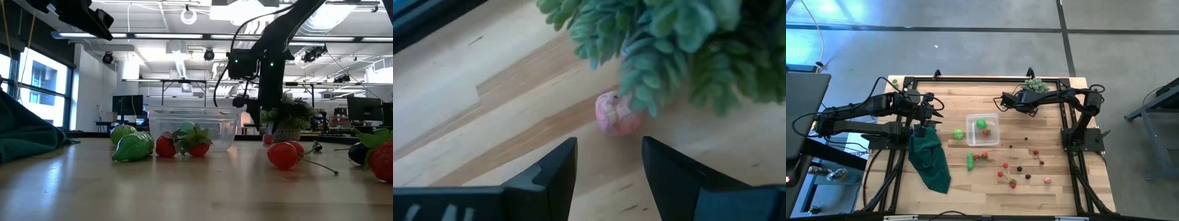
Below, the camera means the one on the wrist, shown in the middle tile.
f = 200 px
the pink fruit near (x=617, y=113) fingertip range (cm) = 2
